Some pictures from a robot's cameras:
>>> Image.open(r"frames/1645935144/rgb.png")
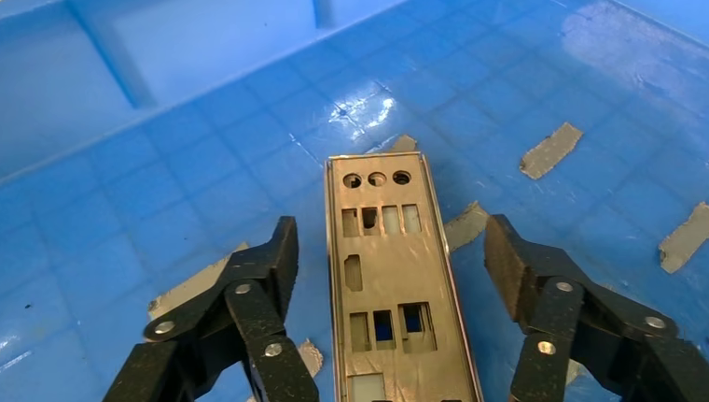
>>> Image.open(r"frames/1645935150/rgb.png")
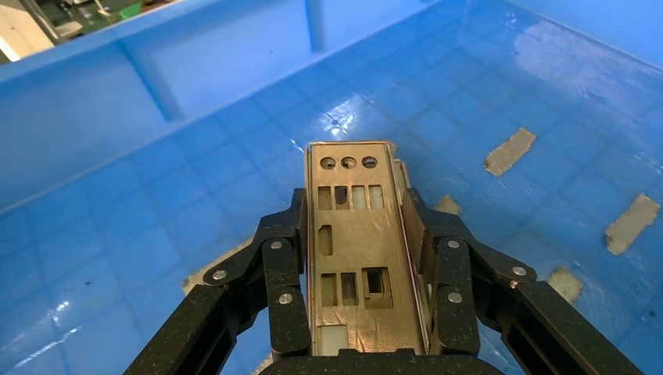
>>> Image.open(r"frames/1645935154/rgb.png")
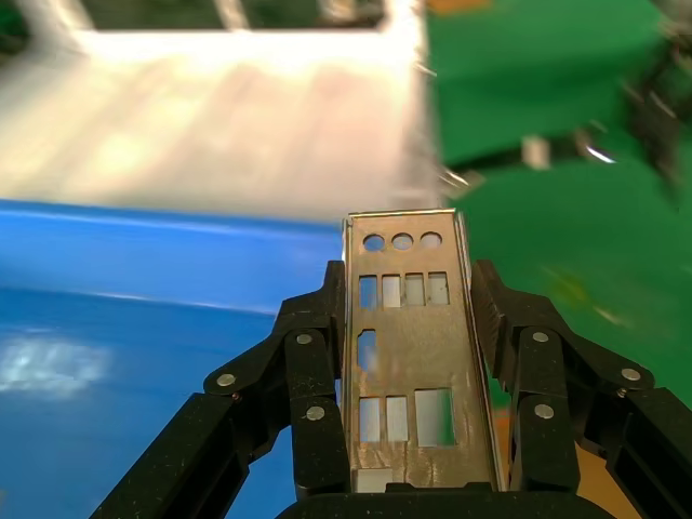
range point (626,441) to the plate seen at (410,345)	0.07 m
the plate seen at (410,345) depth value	0.15 m
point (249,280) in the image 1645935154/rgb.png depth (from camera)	0.26 m
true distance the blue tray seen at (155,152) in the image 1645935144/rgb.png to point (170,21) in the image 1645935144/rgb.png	0.06 m
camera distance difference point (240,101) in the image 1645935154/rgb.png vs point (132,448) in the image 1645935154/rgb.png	0.22 m
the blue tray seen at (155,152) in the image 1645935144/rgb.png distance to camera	0.20 m
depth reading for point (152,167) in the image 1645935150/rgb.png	0.20 m
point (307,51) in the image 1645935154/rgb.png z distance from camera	0.47 m
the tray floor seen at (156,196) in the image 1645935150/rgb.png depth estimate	0.19 m
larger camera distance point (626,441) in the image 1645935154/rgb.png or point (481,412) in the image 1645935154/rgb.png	point (481,412) in the image 1645935154/rgb.png
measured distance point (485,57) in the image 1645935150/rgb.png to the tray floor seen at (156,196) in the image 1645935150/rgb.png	0.24 m
